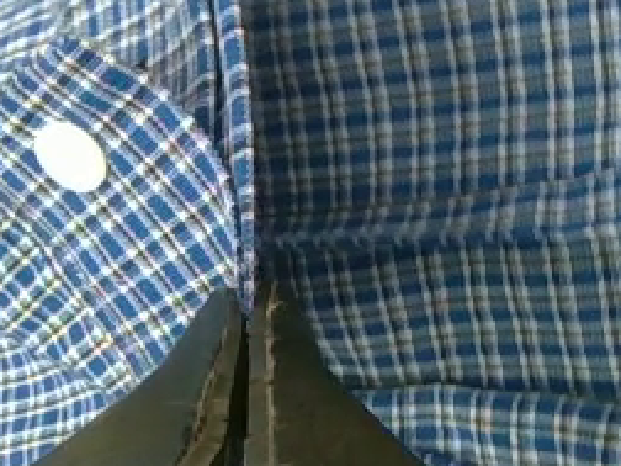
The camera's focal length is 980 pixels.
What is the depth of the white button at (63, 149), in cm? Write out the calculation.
Physical span ≈ 1.7 cm
Endpoints: (40, 126), (99, 186)
Span in the image = sqrt((99 - 40)^2 + (186 - 126)^2) = 84 px
Depth = focal length * physical span / span in the image = 980 * 1.7 / 84 = 19.8 cm
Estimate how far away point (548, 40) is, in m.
0.175
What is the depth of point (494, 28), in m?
0.180
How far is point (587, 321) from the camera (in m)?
0.179
